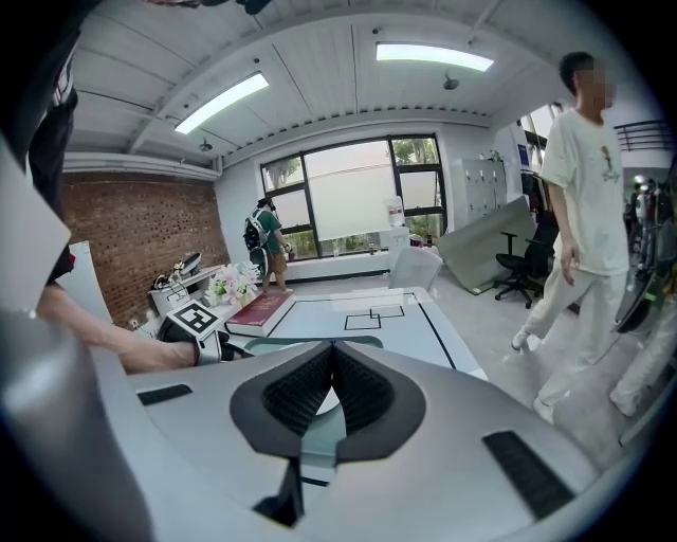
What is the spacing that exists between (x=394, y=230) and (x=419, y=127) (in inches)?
79.21

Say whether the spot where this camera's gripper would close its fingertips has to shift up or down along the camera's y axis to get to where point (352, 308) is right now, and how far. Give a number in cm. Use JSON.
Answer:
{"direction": "down", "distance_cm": 8.8}

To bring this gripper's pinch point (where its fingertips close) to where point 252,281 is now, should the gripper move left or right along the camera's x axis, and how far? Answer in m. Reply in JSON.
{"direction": "left", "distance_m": 0.320}

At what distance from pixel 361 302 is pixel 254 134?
3.374 m

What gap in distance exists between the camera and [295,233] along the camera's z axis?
3.236m

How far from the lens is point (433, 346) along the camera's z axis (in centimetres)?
28.9

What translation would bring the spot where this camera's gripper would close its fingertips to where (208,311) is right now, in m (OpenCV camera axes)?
(-0.199, 0.022, 0.105)

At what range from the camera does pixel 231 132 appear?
1914mm

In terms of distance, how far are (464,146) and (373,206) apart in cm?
207.3

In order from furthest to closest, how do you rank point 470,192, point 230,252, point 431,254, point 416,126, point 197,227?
point 230,252 → point 197,227 → point 416,126 → point 470,192 → point 431,254

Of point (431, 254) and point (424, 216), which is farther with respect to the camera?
point (424, 216)

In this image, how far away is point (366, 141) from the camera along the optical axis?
8.349ft

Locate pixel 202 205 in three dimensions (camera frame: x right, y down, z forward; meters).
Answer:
(-2.765, -1.221, 2.604)

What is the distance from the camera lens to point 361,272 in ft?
9.580

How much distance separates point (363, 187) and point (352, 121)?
47.52 inches

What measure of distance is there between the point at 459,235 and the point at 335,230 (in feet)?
7.080

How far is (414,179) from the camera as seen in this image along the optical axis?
103.64 inches

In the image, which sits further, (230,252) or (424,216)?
(230,252)

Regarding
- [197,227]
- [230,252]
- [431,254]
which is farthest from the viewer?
[230,252]

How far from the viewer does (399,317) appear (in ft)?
1.370

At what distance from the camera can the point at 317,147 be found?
2.698m

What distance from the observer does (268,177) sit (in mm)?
2995

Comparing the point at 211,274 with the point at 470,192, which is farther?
the point at 211,274

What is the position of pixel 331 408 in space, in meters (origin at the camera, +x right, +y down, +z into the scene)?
(-0.008, 0.225, 0.201)

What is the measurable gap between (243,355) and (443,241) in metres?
2.573

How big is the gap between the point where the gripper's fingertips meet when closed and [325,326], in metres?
0.352

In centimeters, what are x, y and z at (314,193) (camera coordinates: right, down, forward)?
(-43.2, -141.5, 296.6)
